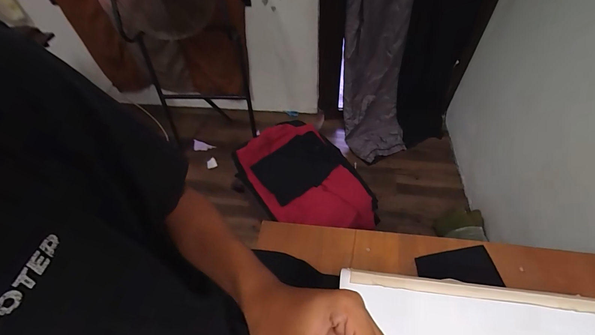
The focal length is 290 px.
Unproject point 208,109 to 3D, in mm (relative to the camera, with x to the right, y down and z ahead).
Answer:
(-646, -423, 2106)

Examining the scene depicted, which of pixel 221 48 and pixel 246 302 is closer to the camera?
pixel 246 302

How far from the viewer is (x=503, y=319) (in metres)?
0.450

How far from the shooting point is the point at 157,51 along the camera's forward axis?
1.869m

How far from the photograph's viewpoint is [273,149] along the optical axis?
1.150 metres

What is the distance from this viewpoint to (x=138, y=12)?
1408 millimetres

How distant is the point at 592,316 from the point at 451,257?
25.6cm

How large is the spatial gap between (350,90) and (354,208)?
3.329 feet

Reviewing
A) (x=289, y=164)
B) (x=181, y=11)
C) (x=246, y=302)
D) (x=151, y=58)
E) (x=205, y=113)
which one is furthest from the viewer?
(x=205, y=113)

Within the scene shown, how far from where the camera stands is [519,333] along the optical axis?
1.428ft

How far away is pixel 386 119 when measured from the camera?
199.3 cm

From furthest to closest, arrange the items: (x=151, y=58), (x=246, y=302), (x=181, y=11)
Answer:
(x=151, y=58)
(x=181, y=11)
(x=246, y=302)

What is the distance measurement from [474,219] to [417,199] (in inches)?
11.71

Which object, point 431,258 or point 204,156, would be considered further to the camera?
point 204,156

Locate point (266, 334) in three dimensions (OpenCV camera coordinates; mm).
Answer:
(-23, 123, 215)

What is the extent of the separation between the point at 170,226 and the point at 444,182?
1.711m

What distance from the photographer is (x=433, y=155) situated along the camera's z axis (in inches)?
74.12

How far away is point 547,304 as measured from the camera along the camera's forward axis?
18.26 inches

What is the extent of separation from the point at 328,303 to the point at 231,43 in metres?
1.604

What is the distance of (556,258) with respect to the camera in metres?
0.669

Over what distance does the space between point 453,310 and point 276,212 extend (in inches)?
25.50

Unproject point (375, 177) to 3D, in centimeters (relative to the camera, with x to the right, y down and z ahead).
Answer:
(47.9, 6.1, 178.9)

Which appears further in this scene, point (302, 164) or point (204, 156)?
point (204, 156)
